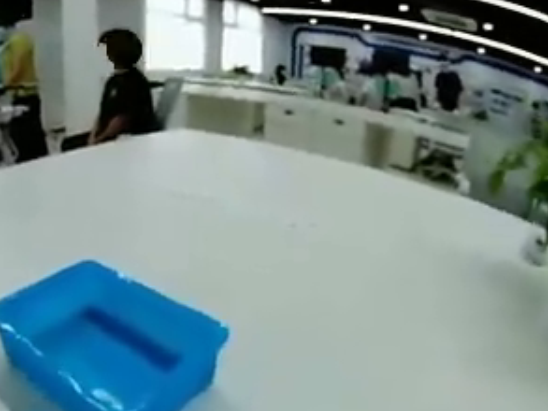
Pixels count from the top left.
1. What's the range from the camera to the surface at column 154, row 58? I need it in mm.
4965 mm
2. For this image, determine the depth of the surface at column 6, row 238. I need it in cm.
46.0 cm
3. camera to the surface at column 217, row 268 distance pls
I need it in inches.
18.5 in
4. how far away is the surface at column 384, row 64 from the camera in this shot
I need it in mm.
5104 mm
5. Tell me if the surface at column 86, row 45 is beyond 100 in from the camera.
Yes
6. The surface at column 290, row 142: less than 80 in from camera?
No
